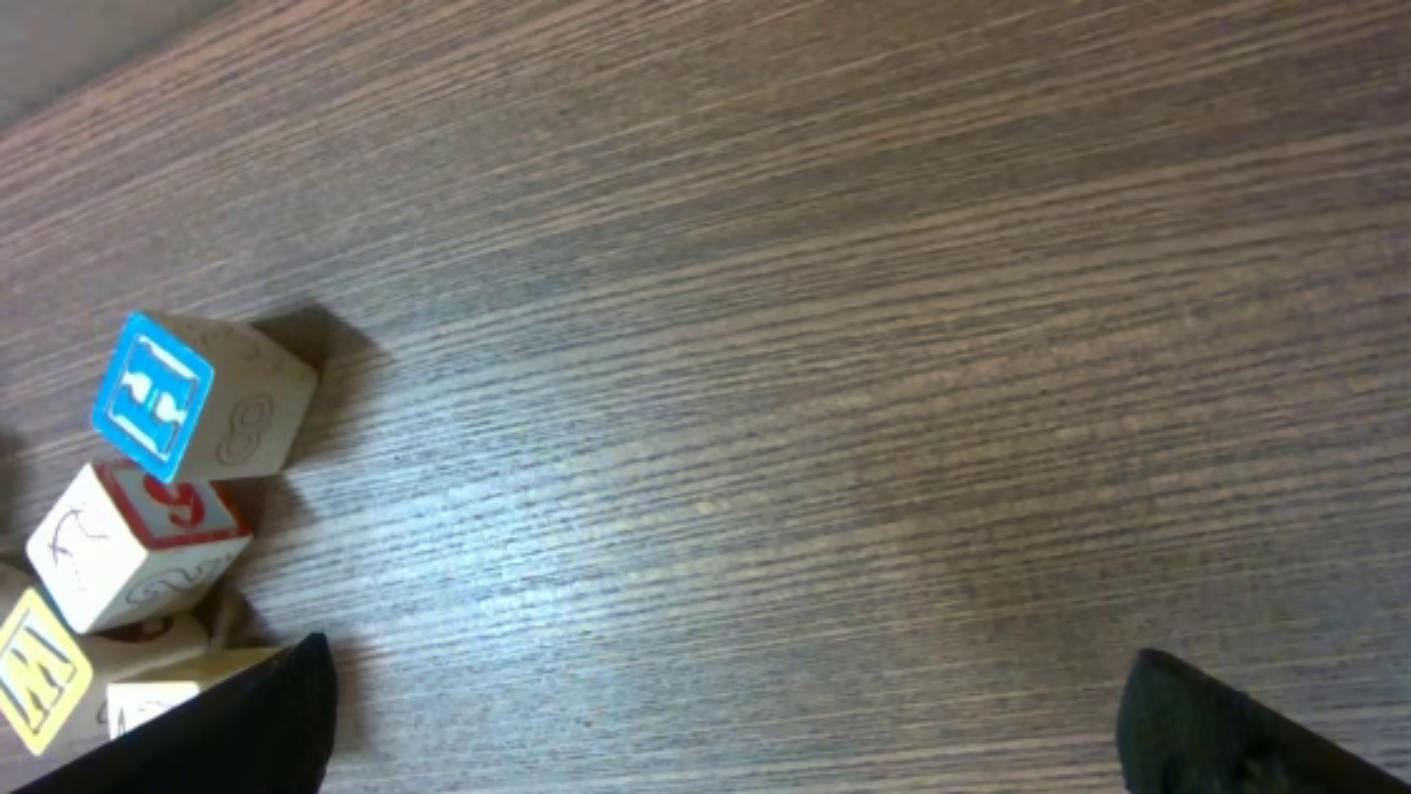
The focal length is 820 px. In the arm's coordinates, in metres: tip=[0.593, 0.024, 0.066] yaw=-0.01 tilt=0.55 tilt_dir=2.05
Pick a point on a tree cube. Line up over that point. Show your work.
Tree cube: at (209, 390)
Where the gripper would land: (828, 579)
Error right in the picture ≈ -0.132 m
Error up in the picture ≈ 0.039 m
Picture right, in the arm's axes = (cos(yaw), sin(yaw)) = (cos(-0.01), sin(-0.01)) = (1.000, -0.010)
Picture up, in the arm's axes = (-sin(yaw), cos(yaw)) = (0.010, 1.000)
Move = error right × picture right + error up × picture up = -0.132 × (1.000, -0.010) + 0.039 × (0.010, 1.000) = (-0.132, 0.040) m
Goal = tip + move = (0.593, 0.024) + (-0.132, 0.040) = (0.461, 0.064) m
Length of the move = √((-0.132)² + 0.040²) = 0.138 m
Lined up to begin with (within 0.02 m)? 0.138 ≥ 0.02, so no
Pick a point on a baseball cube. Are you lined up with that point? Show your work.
Baseball cube: at (46, 669)
Where the gripper would land: (828, 579)
Error right in the picture ≈ -0.180 m
Error up in the picture ≈ -0.026 m
Picture right, in the arm's axes = (cos(yaw), sin(yaw)) = (cos(-0.01), sin(-0.01)) = (1.000, -0.010)
Picture up, in the arm's axes = (-sin(yaw), cos(yaw)) = (0.010, 1.000)
Move = error right × picture right + error up × picture up = -0.180 × (1.000, -0.010) + (-0.026) × (0.010, 1.000) = (-0.180, -0.024) m
Goal = tip + move = (0.593, 0.024) + (-0.180, -0.024) = (0.413, 0.000) m
Length of the move = √((-0.180)² + (-0.024)²) = 0.182 m
Lined up (within 0.02 m)? 0.182 ≥ 0.02, so no
